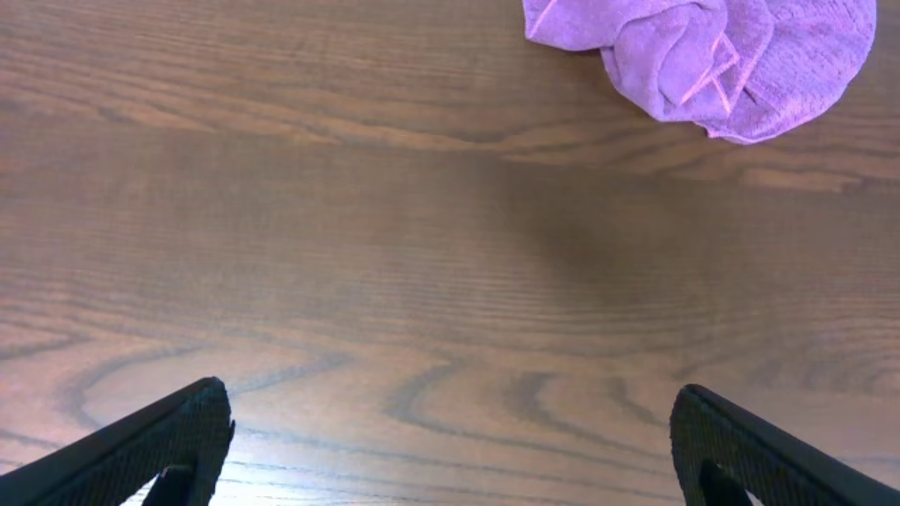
[request] how far the purple cloth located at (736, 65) from gripper fingers
A rough figure will do. Answer in a sentence.
[reply] The gap between the jaw tips and the purple cloth is about 45 centimeters.
